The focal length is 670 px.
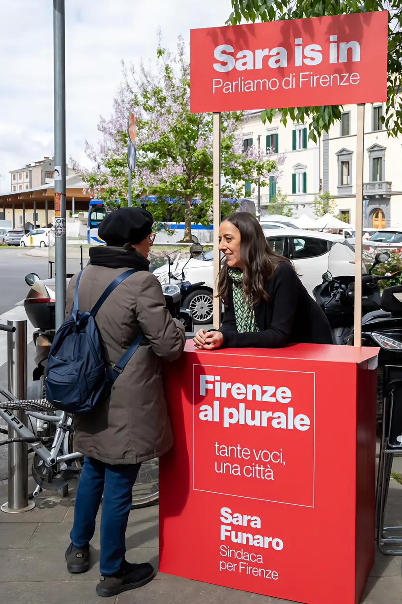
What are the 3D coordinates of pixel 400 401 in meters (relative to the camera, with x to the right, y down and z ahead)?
(1.03, 0.51, 3.44)

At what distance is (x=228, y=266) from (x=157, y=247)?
27121mm

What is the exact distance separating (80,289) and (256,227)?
88 centimetres

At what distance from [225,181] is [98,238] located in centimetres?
1463

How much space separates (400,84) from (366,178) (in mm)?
45608

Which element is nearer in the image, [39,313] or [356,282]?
[356,282]

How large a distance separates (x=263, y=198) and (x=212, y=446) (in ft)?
181

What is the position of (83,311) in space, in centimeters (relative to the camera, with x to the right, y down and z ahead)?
(-53, 4, 299)

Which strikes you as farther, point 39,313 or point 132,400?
point 39,313

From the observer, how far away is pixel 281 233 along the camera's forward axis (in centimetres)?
1359

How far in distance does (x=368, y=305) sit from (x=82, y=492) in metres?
4.85

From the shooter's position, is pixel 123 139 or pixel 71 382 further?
pixel 123 139

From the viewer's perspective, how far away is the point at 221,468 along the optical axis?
10.1 feet

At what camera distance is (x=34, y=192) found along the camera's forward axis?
4168 centimetres

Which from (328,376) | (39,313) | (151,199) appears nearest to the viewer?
(328,376)

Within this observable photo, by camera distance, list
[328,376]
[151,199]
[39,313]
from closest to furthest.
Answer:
[328,376]
[39,313]
[151,199]

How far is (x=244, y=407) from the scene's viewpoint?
3.01 m

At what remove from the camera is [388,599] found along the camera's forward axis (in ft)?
9.91

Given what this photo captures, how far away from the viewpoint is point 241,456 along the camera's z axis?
119 inches

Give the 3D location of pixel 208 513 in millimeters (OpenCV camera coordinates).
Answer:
(36, 988, 3156)

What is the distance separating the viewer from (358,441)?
2.86 m

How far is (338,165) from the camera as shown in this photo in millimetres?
52140

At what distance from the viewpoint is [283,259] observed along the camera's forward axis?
3.26m
